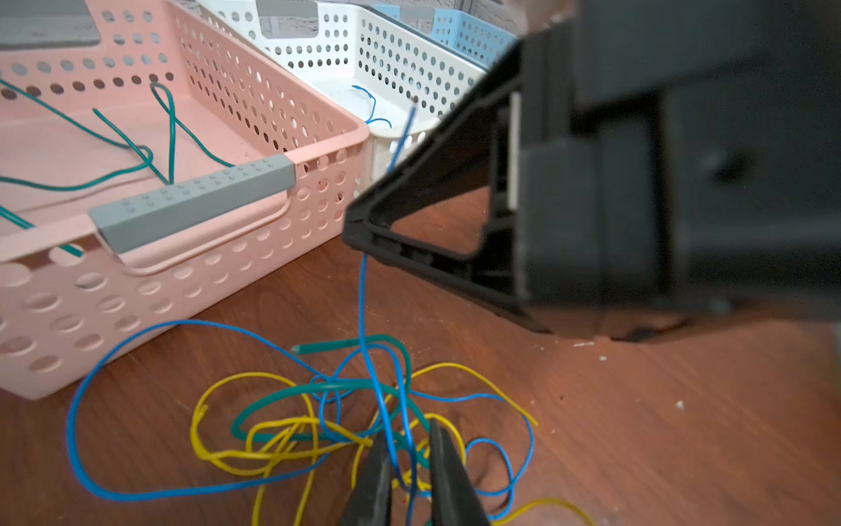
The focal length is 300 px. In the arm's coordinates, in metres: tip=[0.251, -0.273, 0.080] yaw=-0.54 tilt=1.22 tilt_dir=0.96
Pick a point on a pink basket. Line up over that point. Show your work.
Pink basket: at (74, 303)
Going straight down, the gripper lands at: (388, 480)
Gap right in the picture ≈ -0.138 m
Gap up in the picture ≈ 0.046 m
Picture right, in the arm's axes = (cos(yaw), sin(yaw)) = (cos(-0.54), sin(-0.54)) = (0.858, -0.514)
Picture up, in the arm's axes = (-sin(yaw), cos(yaw)) = (0.514, 0.858)
Move = gap right × picture right + gap up × picture up = -0.138 × (0.858, -0.514) + 0.046 × (0.514, 0.858) = (-0.095, 0.110) m
New position = tip + move = (0.251, -0.273) + (-0.095, 0.110) = (0.156, -0.163) m
Length of the move = √((-0.095)² + 0.110²) = 0.145 m
Lined up already (within 0.02 m)? 0.145 ≥ 0.02, so no
